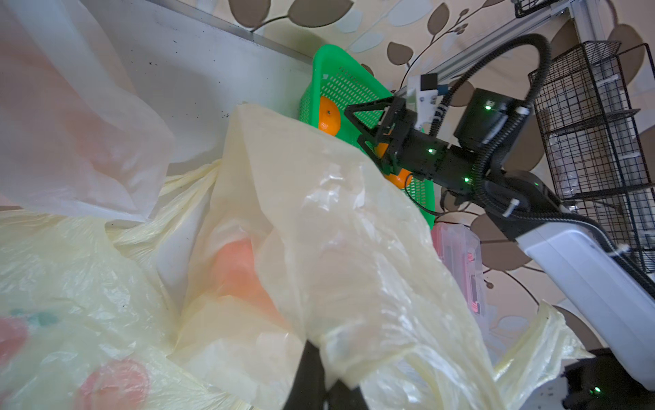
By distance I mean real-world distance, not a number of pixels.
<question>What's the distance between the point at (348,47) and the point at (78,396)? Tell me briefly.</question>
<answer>Estimated: 63.5 centimeters.</answer>
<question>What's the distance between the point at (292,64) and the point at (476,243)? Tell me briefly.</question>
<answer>Estimated: 62.5 centimeters.</answer>
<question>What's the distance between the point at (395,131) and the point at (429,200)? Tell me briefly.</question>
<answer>Estimated: 26.6 centimeters.</answer>
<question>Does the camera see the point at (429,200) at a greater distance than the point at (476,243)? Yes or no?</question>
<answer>no</answer>
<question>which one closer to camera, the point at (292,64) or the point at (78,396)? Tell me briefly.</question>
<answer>That would be the point at (78,396).</answer>
